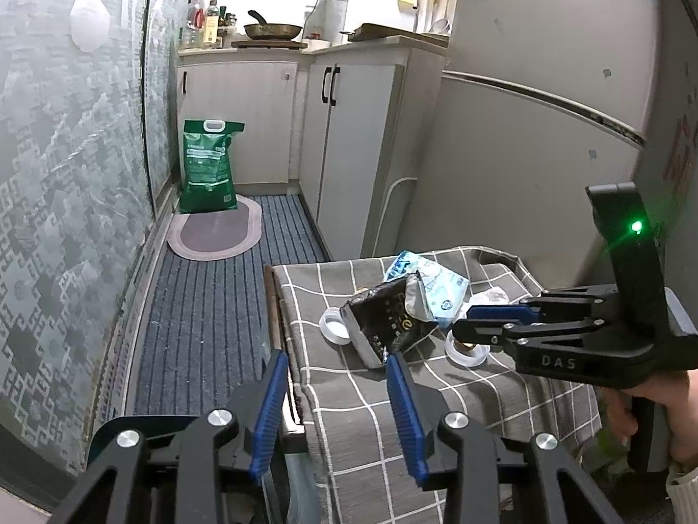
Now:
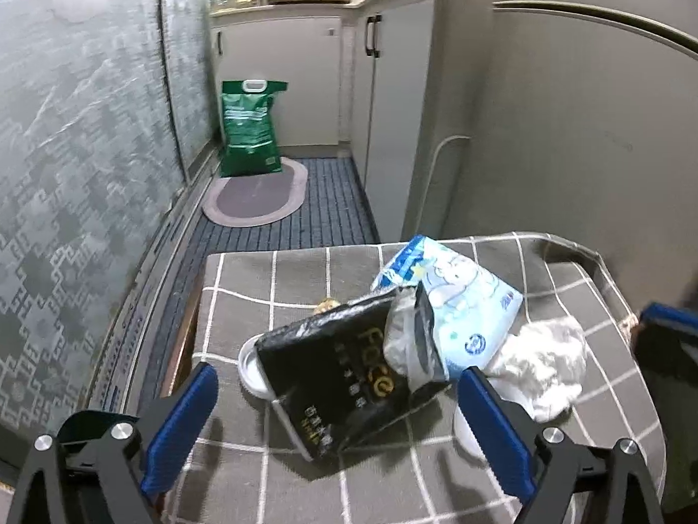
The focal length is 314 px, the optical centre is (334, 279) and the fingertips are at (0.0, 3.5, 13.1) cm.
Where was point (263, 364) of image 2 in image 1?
[353, 312]
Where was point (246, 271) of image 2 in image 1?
[303, 275]
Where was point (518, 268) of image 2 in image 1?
[464, 267]
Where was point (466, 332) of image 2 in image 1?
[440, 300]
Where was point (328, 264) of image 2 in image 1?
[352, 270]
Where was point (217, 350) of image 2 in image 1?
[306, 318]
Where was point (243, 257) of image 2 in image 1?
[299, 268]
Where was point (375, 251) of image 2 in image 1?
[378, 262]
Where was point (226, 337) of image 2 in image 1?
[307, 312]
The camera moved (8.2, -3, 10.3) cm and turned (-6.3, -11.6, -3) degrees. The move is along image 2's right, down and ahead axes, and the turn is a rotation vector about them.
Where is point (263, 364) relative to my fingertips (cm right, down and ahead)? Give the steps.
In image 1: (353, 312)
Lens distortion: small
Corrected for the turn = (353, 312) rotated by (6.3, 11.6, 3) degrees = (417, 280)
Shift in x = 417 - 263 = 154 px
Pixels from centre = 417 - 334 = 83 px
Depth = (focal length * move right - pixels from centre * move ahead) / shift = (314 * 8.2 - 83 * 10.3) / 154 = (2574.8 - 854.9) / 154 = 1719.9 / 154 = 11.2 cm
Right of the camera: about -2.7 cm
Down from the camera: about 3.2 cm
From the fingertips = (right, down, depth) - fingertips = (-2.7, 3.2, 11.2) - (0.0, 3.5, 13.1) = (-2.7, -0.3, -1.9) cm
Between the fingers? maybe
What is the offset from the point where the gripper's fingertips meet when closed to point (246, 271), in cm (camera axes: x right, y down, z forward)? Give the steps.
In image 1: (303, 275)
Lens distortion: small
Corrected for the turn = (303, 275) rotated by (6.3, 11.6, 3) degrees = (368, 240)
Shift in x = 368 - 246 = 122 px
Pixels from centre = 368 - 334 = 34 px
Depth = (focal length * move right - pixels from centre * move ahead) / shift = (314 * 8.2 - 34 * 10.3) / 122 = (2574.8 - 350.2) / 122 = 2224.6 / 122 = 18.2 cm
Right of the camera: about -5.3 cm
Down from the camera: about -0.5 cm
From the fingertips = (right, down, depth) - fingertips = (-5.3, -0.5, 18.2) - (0.0, 3.5, 13.1) = (-5.3, -4.0, 5.1) cm
Between the fingers? no
